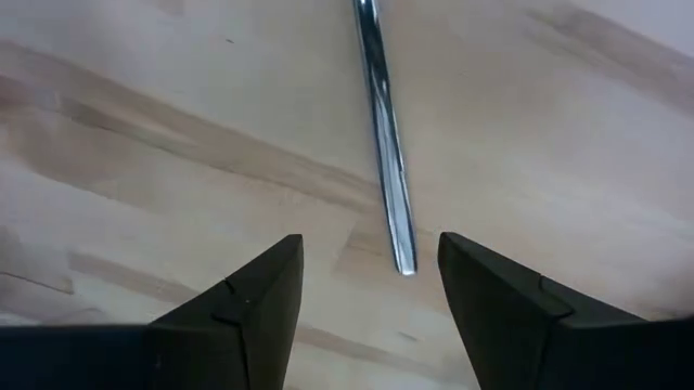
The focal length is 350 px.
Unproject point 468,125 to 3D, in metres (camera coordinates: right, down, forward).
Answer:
(0.042, -0.023, 0.118)

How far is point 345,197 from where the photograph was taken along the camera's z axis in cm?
14.1

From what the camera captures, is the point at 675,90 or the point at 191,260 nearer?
the point at 675,90

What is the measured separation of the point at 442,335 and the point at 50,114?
0.202 m

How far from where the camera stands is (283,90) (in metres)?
0.119

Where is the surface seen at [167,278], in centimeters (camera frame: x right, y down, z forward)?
(-9.3, 4.6, 18.5)

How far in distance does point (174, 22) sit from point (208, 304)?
0.305 feet

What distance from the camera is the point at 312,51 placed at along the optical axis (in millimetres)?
111

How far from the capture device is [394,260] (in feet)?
0.515

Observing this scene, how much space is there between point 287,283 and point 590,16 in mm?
109

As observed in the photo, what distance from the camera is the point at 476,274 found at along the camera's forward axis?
82mm

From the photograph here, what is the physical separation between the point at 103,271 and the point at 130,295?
20 mm

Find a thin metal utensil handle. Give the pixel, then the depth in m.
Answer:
(386, 152), 0.127 m

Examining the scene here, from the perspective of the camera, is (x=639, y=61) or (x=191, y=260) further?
(x=191, y=260)

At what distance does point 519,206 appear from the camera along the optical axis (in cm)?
13.4

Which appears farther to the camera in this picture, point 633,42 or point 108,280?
point 108,280

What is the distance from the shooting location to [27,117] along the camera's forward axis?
138 millimetres

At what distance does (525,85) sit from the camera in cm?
10.9
